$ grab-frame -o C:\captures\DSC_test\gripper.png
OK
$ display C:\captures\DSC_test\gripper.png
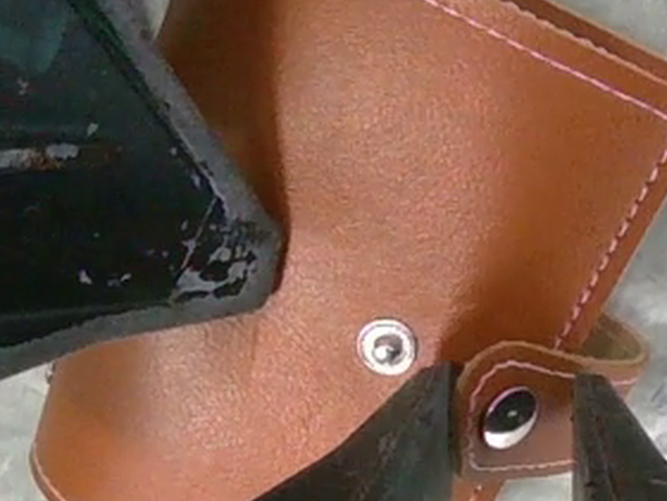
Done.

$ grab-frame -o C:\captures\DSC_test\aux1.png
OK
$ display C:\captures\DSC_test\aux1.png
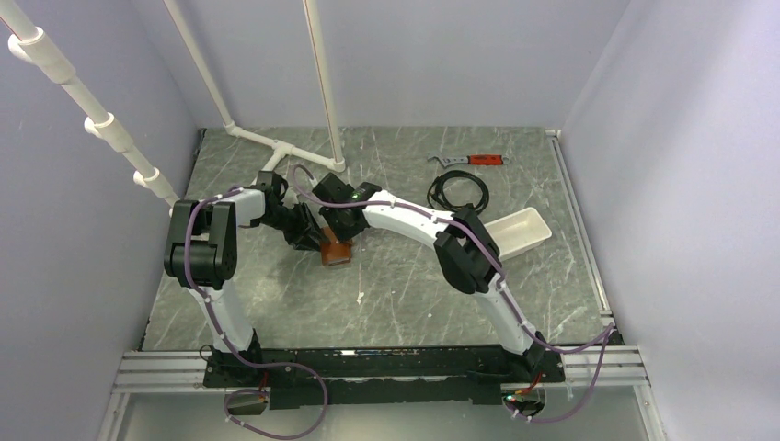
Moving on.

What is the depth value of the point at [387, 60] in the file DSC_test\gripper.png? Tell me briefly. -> Looks like 5.4 in.
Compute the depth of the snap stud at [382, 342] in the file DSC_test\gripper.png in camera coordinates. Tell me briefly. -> 6.0 in, roughly.
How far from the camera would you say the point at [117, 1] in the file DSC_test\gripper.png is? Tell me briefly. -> Its depth is about 4.4 in.
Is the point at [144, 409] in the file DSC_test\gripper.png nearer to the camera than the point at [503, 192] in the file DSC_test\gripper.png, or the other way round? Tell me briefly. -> The point at [503, 192] in the file DSC_test\gripper.png is closer.
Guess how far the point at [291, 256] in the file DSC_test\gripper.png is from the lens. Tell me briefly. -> About 6.0 in.
